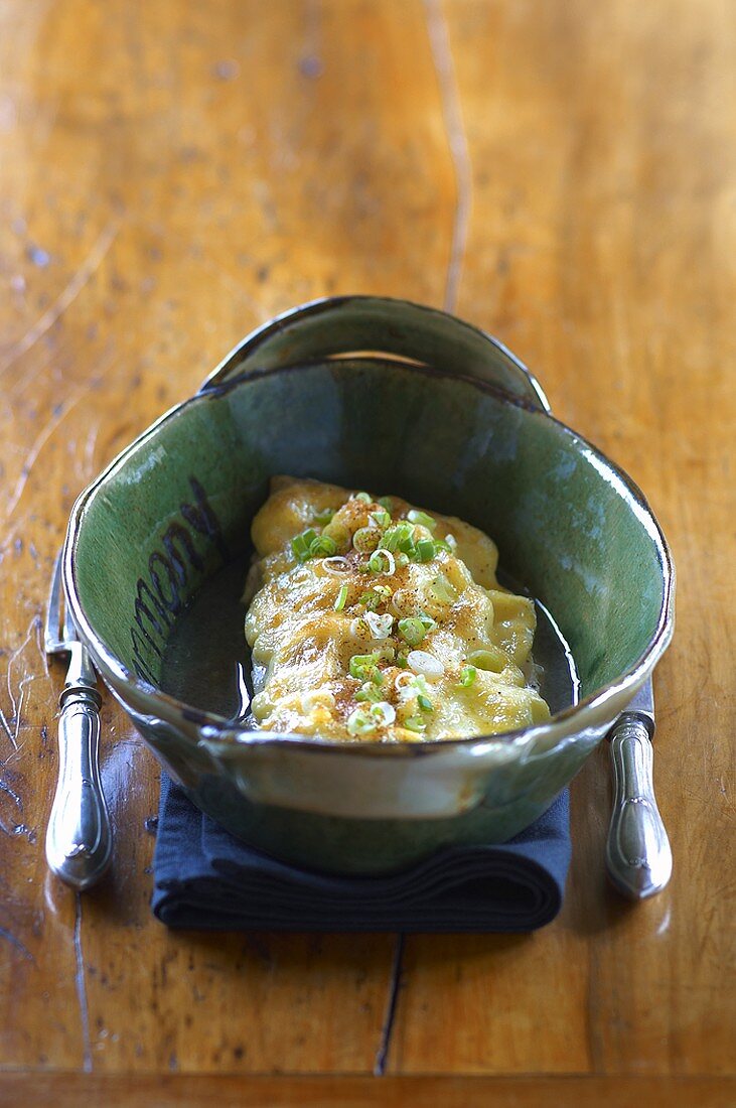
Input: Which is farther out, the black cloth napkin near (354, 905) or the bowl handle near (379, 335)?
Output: bowl handle
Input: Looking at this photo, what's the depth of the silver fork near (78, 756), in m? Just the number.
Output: 0.631
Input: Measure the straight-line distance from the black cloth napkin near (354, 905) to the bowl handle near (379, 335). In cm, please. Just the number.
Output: 23.5
